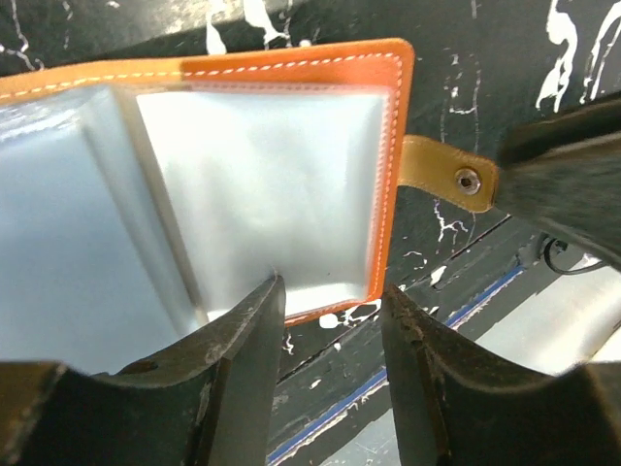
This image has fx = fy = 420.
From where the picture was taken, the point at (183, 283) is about 137mm away.
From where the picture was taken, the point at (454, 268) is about 250mm away.
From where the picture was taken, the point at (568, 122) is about 105mm away.
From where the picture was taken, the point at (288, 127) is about 113mm away.
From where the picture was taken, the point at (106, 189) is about 104mm away.
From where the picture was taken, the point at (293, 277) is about 150mm away.
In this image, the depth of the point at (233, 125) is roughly 110mm.
